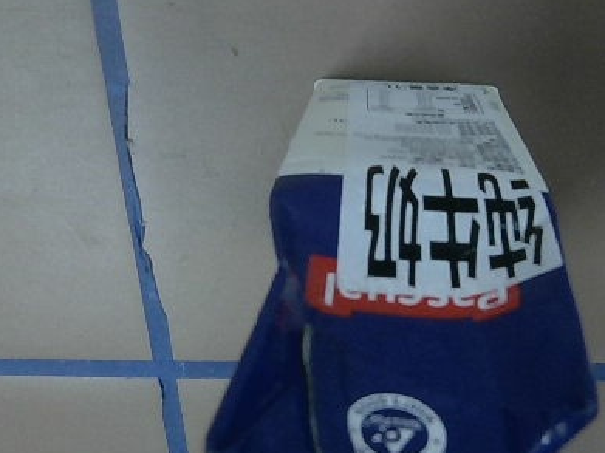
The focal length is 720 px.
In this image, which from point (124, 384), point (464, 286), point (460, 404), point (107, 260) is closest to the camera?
point (460, 404)

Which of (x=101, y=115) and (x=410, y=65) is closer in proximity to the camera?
(x=410, y=65)

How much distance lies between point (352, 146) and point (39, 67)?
0.502 ft

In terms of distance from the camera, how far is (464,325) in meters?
0.14

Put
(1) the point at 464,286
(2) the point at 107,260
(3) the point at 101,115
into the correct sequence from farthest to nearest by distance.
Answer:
(2) the point at 107,260, (3) the point at 101,115, (1) the point at 464,286

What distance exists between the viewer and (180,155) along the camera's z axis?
30.3 centimetres

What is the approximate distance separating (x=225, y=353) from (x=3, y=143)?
132mm

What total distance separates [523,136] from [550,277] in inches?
5.71

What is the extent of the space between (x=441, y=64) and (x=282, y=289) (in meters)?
0.15

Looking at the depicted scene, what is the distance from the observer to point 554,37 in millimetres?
264

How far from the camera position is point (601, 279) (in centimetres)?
30.2

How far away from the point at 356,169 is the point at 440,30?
0.11 m

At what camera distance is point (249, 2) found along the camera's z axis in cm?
27.4

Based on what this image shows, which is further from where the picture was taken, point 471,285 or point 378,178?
point 378,178

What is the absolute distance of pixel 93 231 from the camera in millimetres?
323

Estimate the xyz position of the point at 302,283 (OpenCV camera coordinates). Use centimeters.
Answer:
(0.0, 1.2, 15.2)

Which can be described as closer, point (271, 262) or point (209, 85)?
point (209, 85)

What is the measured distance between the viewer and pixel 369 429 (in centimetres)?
12.4

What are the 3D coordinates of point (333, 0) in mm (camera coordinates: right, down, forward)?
(12, -84, 270)

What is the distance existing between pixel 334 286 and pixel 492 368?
0.122 ft

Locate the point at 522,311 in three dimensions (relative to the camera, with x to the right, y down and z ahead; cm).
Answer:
(4.5, 1.7, 14.2)

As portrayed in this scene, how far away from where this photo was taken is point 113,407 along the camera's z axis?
0.36 m

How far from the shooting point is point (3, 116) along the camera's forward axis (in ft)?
1.00
